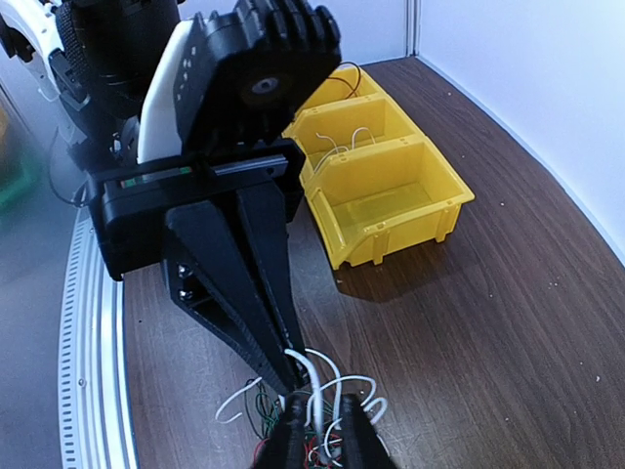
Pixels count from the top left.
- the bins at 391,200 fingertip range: 395 millimetres.
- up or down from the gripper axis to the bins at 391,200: Down.
